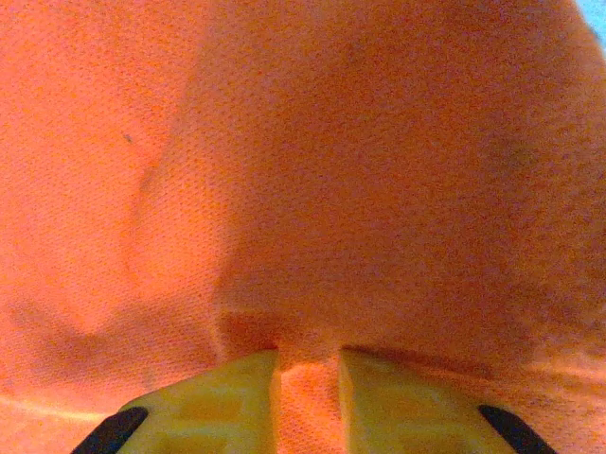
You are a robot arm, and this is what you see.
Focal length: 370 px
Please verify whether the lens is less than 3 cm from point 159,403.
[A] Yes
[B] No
[B] No
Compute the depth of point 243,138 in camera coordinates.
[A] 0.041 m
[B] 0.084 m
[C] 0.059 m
[B] 0.084 m
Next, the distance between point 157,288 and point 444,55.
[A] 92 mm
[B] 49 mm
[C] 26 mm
[A] 92 mm
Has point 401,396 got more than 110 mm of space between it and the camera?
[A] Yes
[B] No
[B] No
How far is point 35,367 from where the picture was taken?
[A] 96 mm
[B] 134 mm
[B] 134 mm
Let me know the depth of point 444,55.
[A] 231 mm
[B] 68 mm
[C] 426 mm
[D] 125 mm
[B] 68 mm
